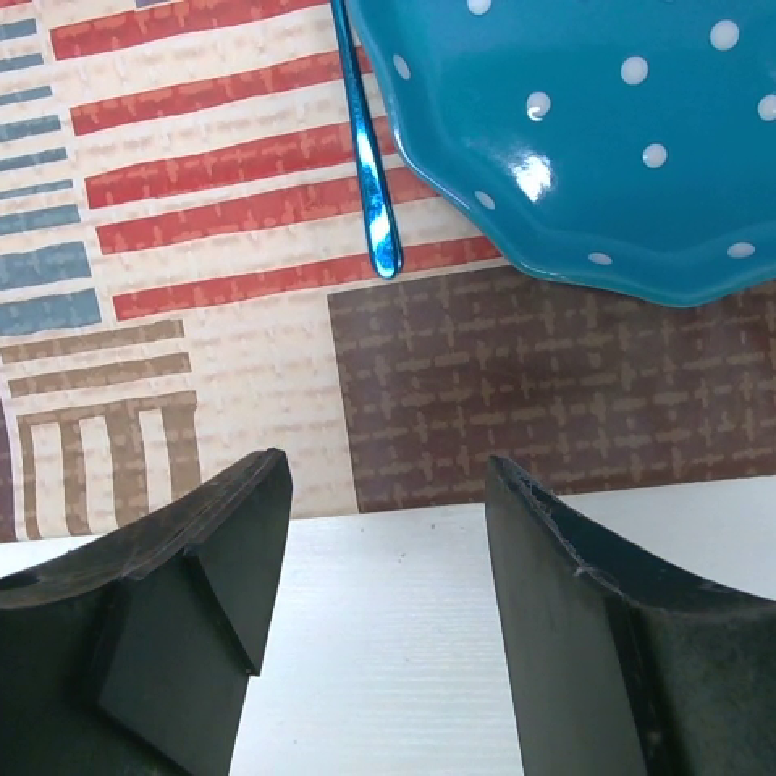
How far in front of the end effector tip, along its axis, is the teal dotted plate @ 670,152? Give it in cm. Counting only the direction the gripper points, the teal dotted plate @ 670,152 is ahead of the jaw tips by 10.7 cm.
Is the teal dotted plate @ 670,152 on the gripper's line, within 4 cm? No
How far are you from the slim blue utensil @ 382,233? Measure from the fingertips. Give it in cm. The slim blue utensil @ 382,233 lies roughly 10.5 cm from the fingertips.
